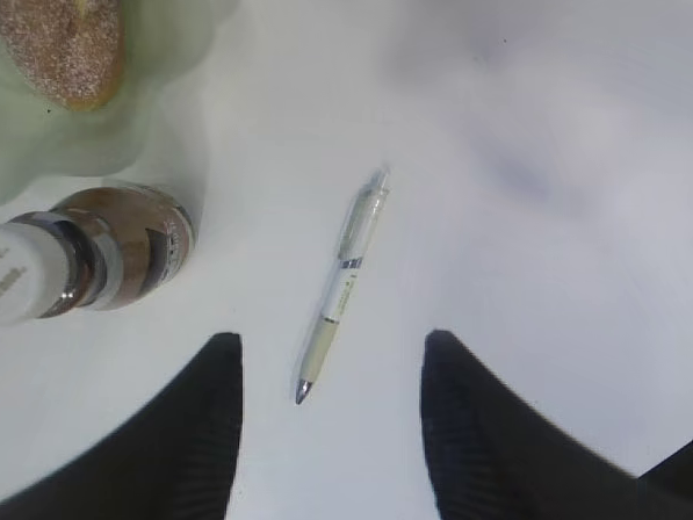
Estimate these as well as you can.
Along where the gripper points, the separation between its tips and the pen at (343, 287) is 197 mm.
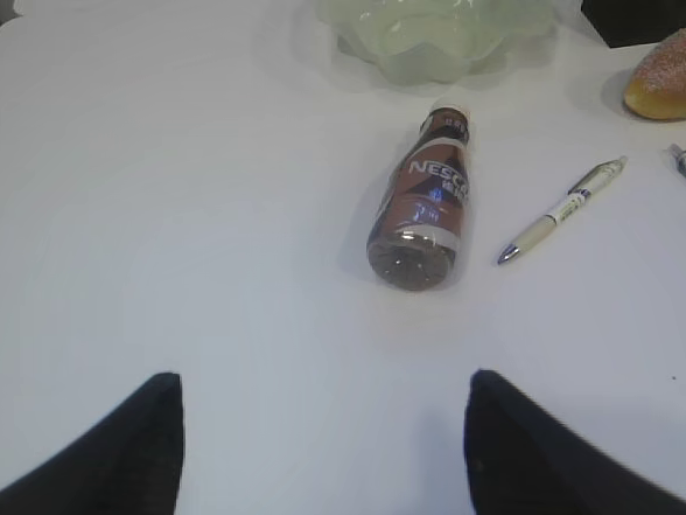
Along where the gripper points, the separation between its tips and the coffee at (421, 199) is 259 mm.
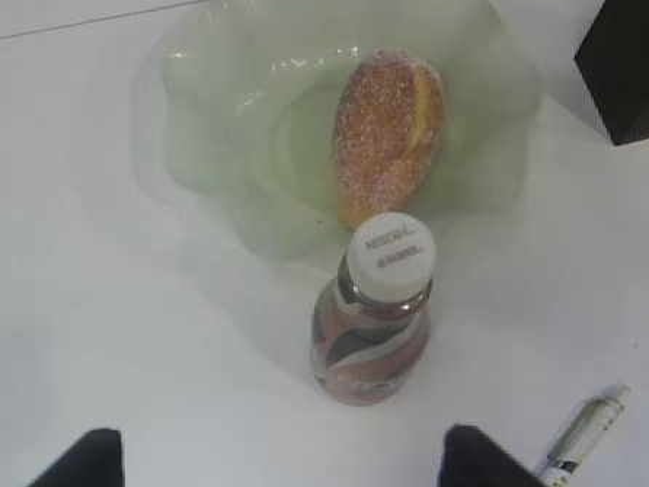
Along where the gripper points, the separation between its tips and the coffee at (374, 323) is 164 mm.
